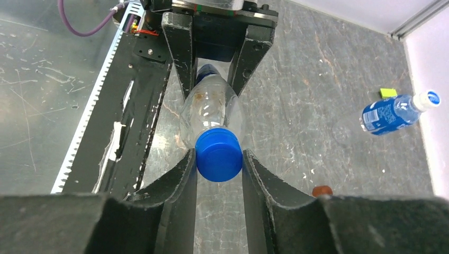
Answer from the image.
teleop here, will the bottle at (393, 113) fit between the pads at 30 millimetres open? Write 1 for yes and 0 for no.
0
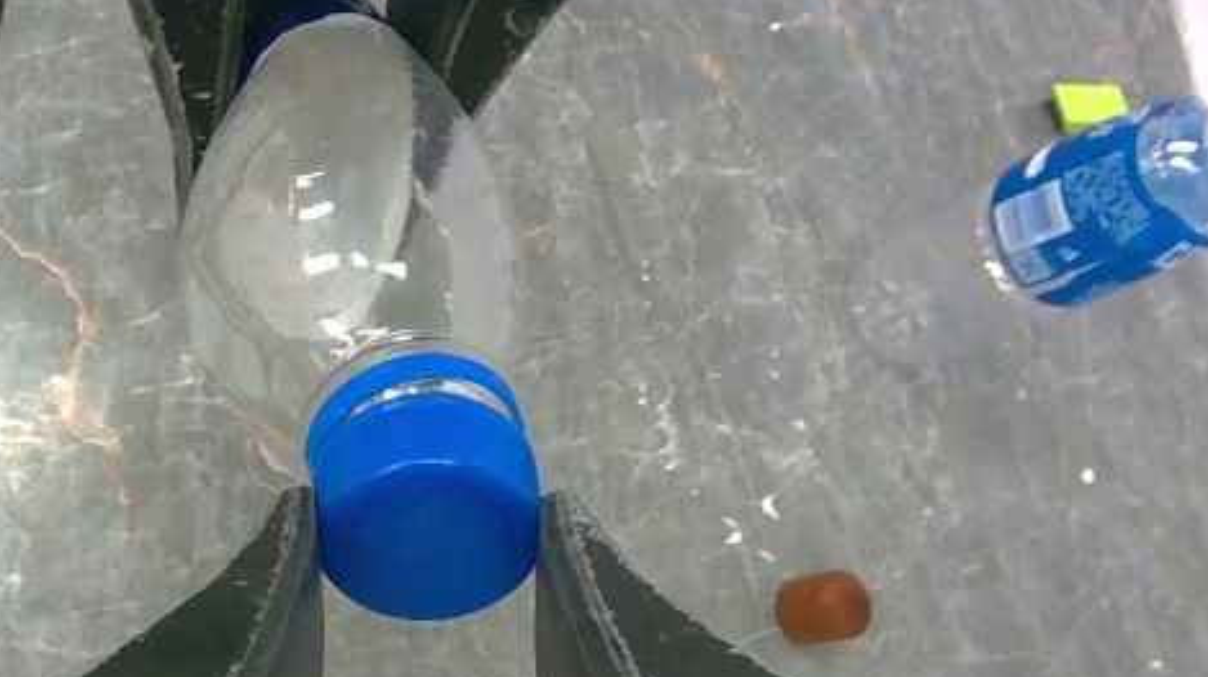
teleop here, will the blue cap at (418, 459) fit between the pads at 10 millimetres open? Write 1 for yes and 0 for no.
0
